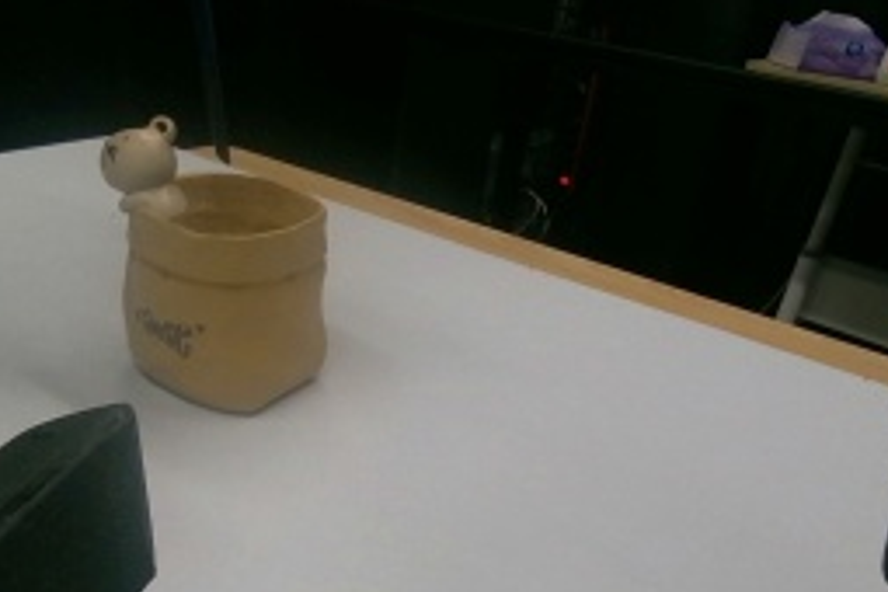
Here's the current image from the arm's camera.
What width must the gripper clear to close on the small tan ceramic cup?
[A] 4.5 centimetres
[B] 7.6 centimetres
[C] 2.7 centimetres

B

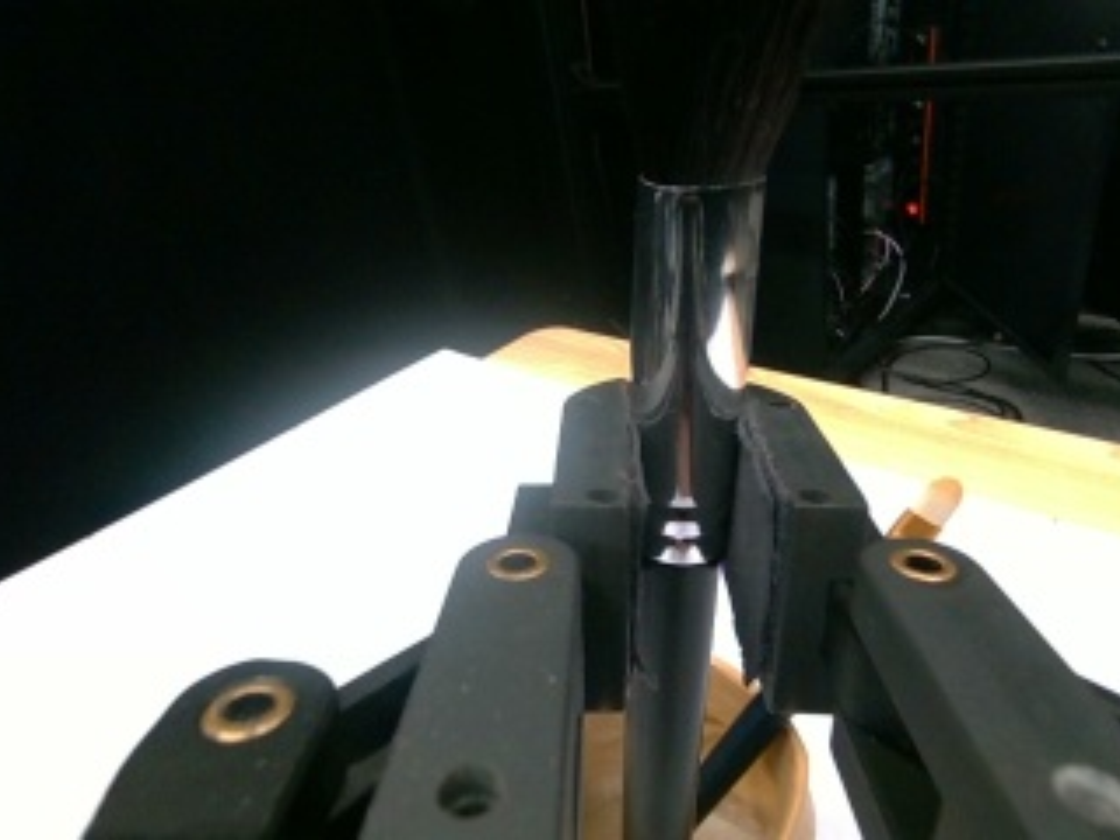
What width must the gripper clear to close on the silver ferrule?

1.3 centimetres

